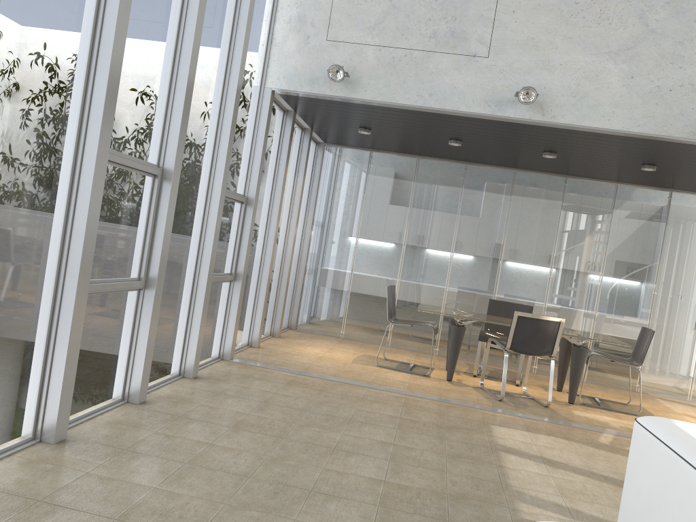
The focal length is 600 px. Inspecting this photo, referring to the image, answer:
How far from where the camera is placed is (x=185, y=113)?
4120 mm

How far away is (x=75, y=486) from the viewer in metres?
2.77

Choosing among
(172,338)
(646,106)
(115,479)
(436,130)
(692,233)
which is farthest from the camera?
(692,233)

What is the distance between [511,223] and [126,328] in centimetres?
569

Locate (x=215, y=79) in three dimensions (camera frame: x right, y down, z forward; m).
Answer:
(-1.06, -1.44, 4.79)

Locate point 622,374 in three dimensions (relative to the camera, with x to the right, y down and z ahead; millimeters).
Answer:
(3630, 1498, 7977)

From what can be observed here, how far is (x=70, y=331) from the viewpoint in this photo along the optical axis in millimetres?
3195

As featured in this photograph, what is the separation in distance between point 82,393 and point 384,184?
560 cm

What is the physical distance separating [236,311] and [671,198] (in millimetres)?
5829

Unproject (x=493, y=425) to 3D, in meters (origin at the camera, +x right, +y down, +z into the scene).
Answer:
(1.22, 1.38, 5.05)

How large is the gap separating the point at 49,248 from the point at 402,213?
5844 millimetres

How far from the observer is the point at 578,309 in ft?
26.5

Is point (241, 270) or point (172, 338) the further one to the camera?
point (241, 270)

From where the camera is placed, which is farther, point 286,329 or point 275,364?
point 286,329

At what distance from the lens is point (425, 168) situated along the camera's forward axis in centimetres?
840

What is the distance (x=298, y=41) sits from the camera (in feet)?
19.1

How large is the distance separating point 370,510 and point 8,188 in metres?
2.30

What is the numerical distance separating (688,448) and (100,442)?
2.90 meters

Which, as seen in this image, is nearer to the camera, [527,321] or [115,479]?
[115,479]

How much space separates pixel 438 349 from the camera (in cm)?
832

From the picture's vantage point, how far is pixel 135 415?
3878 millimetres

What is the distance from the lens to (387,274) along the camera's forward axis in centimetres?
846

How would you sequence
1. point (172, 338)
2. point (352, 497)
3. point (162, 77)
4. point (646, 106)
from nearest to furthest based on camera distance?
point (352, 497) < point (162, 77) < point (172, 338) < point (646, 106)
